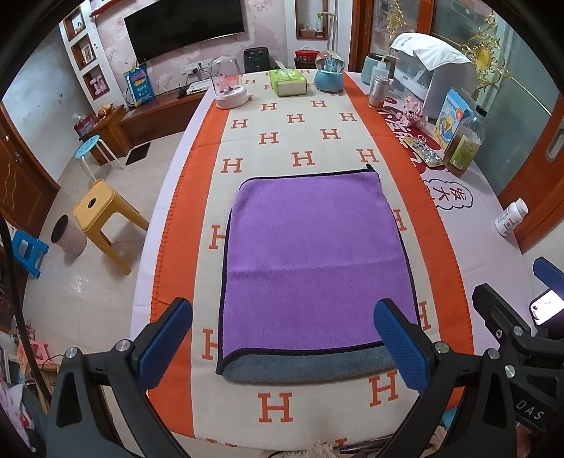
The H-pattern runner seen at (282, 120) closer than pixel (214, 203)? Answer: no
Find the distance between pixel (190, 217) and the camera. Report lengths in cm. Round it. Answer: 38 cm
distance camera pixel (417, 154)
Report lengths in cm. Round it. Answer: 44 cm
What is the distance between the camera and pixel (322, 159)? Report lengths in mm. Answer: 431 mm
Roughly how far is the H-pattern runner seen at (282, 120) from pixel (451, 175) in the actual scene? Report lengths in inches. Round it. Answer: 18 in
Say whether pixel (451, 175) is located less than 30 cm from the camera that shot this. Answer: no
